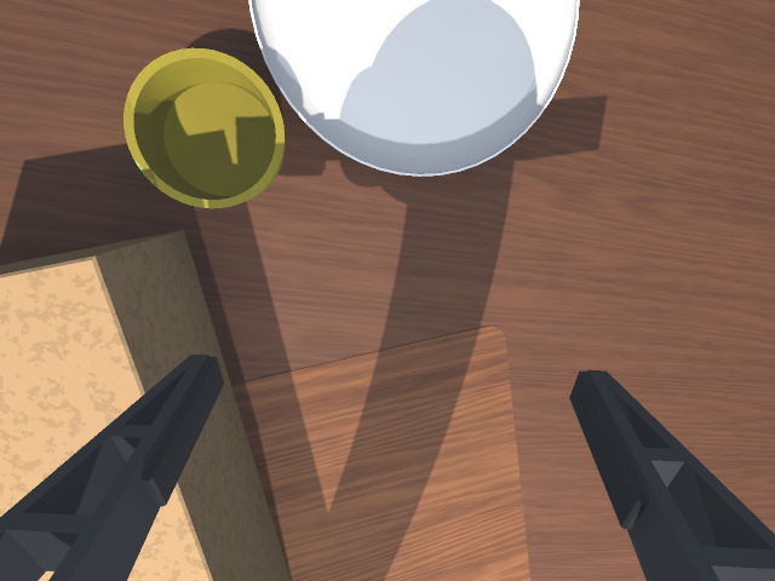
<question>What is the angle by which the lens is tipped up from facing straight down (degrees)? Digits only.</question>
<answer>16</answer>
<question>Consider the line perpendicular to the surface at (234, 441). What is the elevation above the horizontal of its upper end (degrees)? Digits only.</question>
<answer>0</answer>
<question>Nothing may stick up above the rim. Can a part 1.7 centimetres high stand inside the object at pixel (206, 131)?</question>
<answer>yes</answer>
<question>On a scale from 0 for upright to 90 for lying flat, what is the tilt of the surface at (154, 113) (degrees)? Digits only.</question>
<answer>3</answer>
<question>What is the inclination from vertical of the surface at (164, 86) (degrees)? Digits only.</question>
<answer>3</answer>
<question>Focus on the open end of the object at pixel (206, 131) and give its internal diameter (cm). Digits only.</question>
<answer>5.0</answer>
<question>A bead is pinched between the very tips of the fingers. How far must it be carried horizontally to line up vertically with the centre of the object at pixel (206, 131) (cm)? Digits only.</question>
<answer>8.5</answer>
